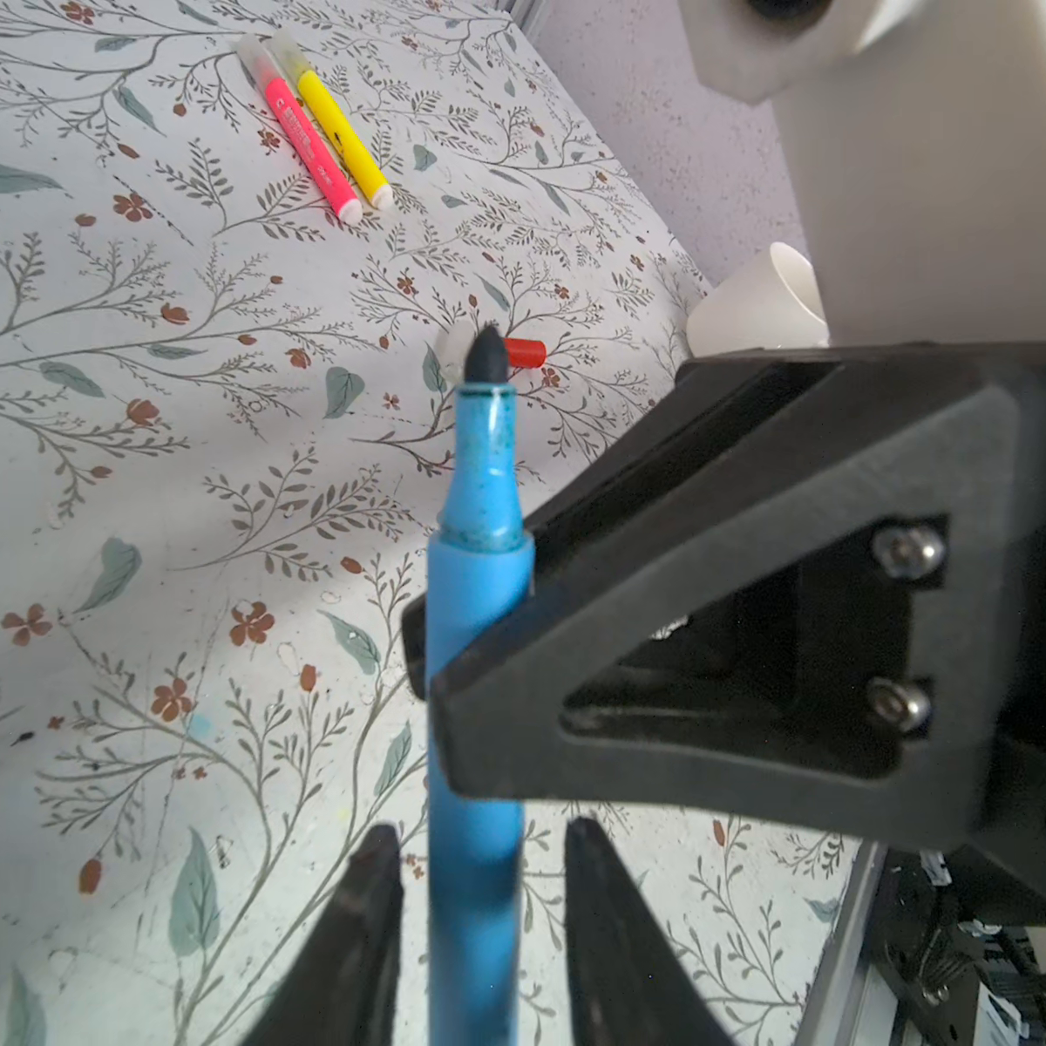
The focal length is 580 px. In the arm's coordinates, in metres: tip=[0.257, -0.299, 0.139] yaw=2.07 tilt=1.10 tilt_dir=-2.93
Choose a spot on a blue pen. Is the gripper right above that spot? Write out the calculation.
Blue pen: pixel (478, 546)
Spot straight below the gripper: (486, 855)
Gap right in the image ~ -0.018 m
Gap up in the image ~ 0.035 m
Image right, in the arm's axes = (cos(yaw), sin(yaw)) = (cos(2.07), sin(2.07)) = (-0.479, 0.878)
Image up, in the arm's axes = (-sin(yaw), cos(yaw)) = (-0.878, -0.479)
Move = gap right * image right + gap up * image up = -0.018 * (-0.479, 0.878) + 0.035 * (-0.878, -0.479) = (-0.022, -0.033) m
New position = tip + move = (0.257, -0.299) + (-0.022, -0.033) = (0.235, -0.332) m
Length of the move = sqrt((-0.022)**2 + (-0.033)**2) = 0.040 m
Lined up (within 0.02 m)? 0.040 >= 0.02, so no
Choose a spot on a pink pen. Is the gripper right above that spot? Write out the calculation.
Pink pen: pixel (257, 59)
Spot straight below the gripper: (486, 855)
Gap right in the image ~ -0.092 m
Gap up in the image ~ 0.411 m
Image right, in the arm's axes = (cos(yaw), sin(yaw)) = (cos(2.07), sin(2.07)) = (-0.479, 0.878)
Image up, in the arm's axes = (-sin(yaw), cos(yaw)) = (-0.878, -0.479)
Move = gap right * image right + gap up * image up = -0.092 * (-0.479, 0.878) + 0.411 * (-0.878, -0.479) = (-0.317, -0.278) m
New position = tip + move = (0.257, -0.299) + (-0.317, -0.278) = (-0.060, -0.577) m
Length of the move = sqrt((-0.317)**2 + (-0.278)**2) = 0.422 m
Lined up (within 0.02 m)? 0.422 >= 0.02, so no
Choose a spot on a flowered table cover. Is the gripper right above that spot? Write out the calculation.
Flowered table cover: pixel (78, 416)
Spot straight below the gripper: (486, 855)
Gap right in the image ~ -0.105 m
Gap up in the image ~ 0.146 m
Image right, in the arm's axes = (cos(yaw), sin(yaw)) = (cos(2.07), sin(2.07)) = (-0.479, 0.878)
Image up, in the arm's axes = (-sin(yaw), cos(yaw)) = (-0.878, -0.479)
Move = gap right * image right + gap up * image up = -0.105 * (-0.479, 0.878) + 0.146 * (-0.878, -0.479) = (-0.078, -0.162) m
New position = tip + move = (0.257, -0.299) + (-0.078, -0.162) = (0.179, -0.461) m
Length of the move = sqrt((-0.078)**2 + (-0.162)**2) = 0.180 m
Lined up (within 0.02 m)? 0.180 >= 0.02, so no
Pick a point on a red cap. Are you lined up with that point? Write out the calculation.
Red cap: pixel (525, 350)
Spot straight below the gripper: (486, 855)
Gap right in the image ~ 0.095 m
Gap up in the image ~ 0.270 m
Image right, in the arm's axes = (cos(yaw), sin(yaw)) = (cos(2.07), sin(2.07)) = (-0.479, 0.878)
Image up, in the arm's axes = (-sin(yaw), cos(yaw)) = (-0.878, -0.479)
Move = gap right * image right + gap up * image up = 0.095 * (-0.479, 0.878) + 0.270 * (-0.878, -0.479) = (-0.283, -0.046) m
New position = tip + move = (0.257, -0.299) + (-0.283, -0.046) = (-0.026, -0.345) m
Length of the move = sqrt((-0.283)**2 + (-0.046)**2) = 0.287 m
Lined up (within 0.02 m)? 0.287 >= 0.02, so no
